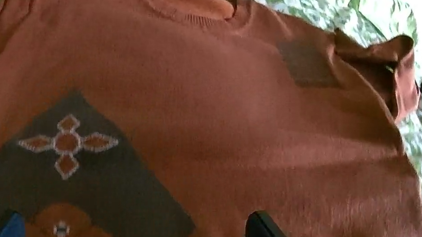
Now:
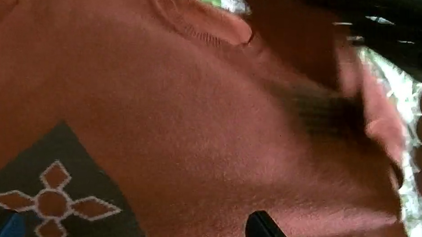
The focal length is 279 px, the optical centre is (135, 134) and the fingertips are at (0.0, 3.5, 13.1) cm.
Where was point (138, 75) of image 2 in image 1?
[132, 51]
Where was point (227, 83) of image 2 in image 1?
[214, 50]
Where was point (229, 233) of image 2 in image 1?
[221, 161]
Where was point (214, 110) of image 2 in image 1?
[203, 71]
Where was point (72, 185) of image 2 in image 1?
[81, 128]
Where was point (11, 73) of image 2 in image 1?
[30, 62]
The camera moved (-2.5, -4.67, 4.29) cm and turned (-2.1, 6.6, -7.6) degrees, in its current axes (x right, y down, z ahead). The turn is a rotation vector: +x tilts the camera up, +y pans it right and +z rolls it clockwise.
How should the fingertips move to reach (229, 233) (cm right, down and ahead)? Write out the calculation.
In image 1: (221, 161)
Lens distortion: too large to triangulate
Depth by eye ≈ 16.8 cm
Right of the camera ≈ 6.2 cm
Down from the camera ≈ 6.5 cm
Offset = (right, down, depth) - fingertips = (6.2, 6.5, 16.8) - (0.0, 3.5, 13.1) = (6.2, 3.0, 3.7) cm
Would closing now pinch that exact spot? no
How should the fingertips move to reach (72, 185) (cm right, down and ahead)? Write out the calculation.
In image 1: (81, 128)
Lens distortion: small
Corrected for the turn = (81, 128) rotated by (2.1, -6.6, 7.6) degrees = (49, 108)
Shift in y = 108 - 185 = -77 px
Pixels from centre = 108 - 134 = -26 px
Depth = (focal length * move down - pixels from centre * move ahead) / shift = (279 * (-4.67) - (-26) * 4.29) / (-77) = (-1302.93 - (-111.54)) / (-77) = -1191.39 / (-77) = 15.5 cm
Right of the camera = (x - centre x) * depth / focal length = (72 - 135) * 15.5 / 279 = -3.5 cm
Down from the camera = (y - centre y) * depth / focal length = (185 - 134) * 15.5 / 279 = 2.8 cm
Offset = (right, down, depth) - fingertips = (-3.5, 2.8, 15.5) - (0.0, 3.5, 13.1) = (-3.5, -0.7, 2.4) cm
Would closing now pinch that exact spot? no
